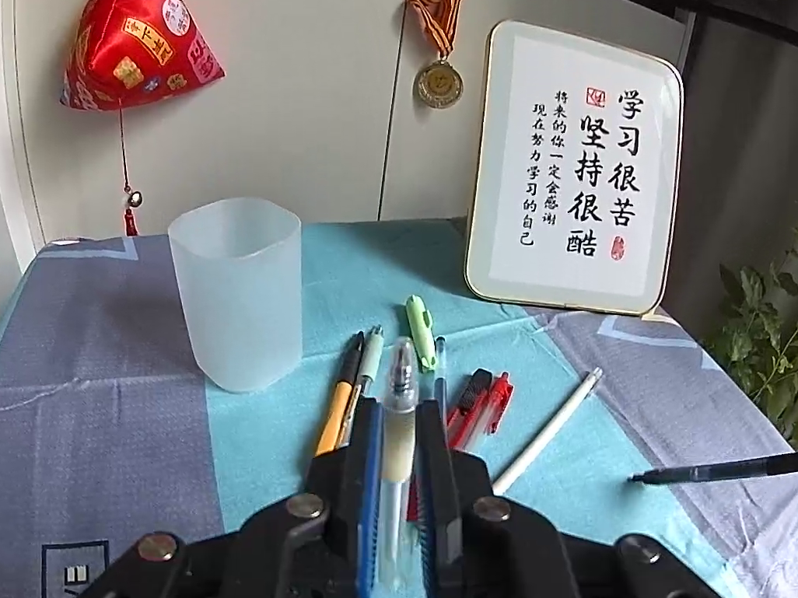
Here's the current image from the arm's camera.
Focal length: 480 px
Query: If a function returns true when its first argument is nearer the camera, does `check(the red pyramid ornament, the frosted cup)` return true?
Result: no
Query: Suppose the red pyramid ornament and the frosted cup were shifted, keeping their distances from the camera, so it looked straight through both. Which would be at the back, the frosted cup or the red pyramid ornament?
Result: the red pyramid ornament
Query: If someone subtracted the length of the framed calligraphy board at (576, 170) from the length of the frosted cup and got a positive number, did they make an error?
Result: yes
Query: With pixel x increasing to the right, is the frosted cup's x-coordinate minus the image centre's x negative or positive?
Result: negative
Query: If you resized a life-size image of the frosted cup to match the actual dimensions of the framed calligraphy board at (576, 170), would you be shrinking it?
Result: no
